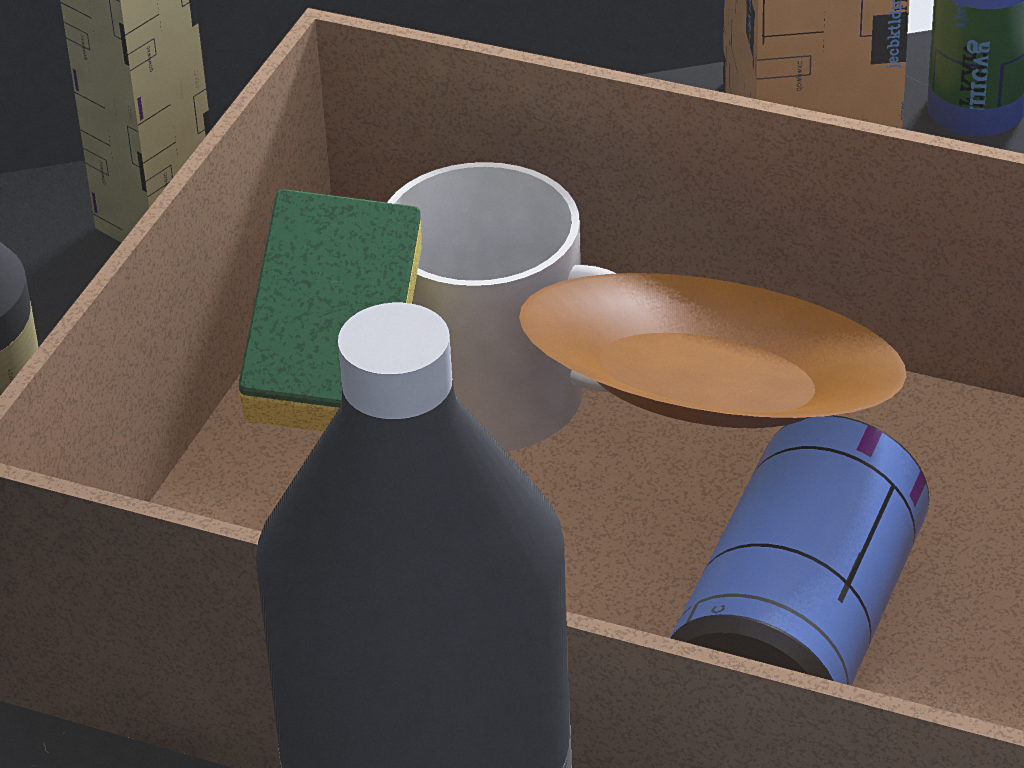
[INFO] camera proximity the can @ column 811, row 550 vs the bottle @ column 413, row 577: the bottle
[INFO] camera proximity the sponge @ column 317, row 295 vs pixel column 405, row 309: pixel column 405, row 309
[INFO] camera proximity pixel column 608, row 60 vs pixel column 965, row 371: pixel column 965, row 371
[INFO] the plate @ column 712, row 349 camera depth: 47.1 inches
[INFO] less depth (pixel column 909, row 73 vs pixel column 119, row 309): pixel column 119, row 309
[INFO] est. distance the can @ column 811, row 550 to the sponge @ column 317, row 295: 8.3 inches
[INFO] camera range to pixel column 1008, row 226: 48.2 inches
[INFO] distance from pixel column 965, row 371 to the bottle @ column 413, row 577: 19.0 inches
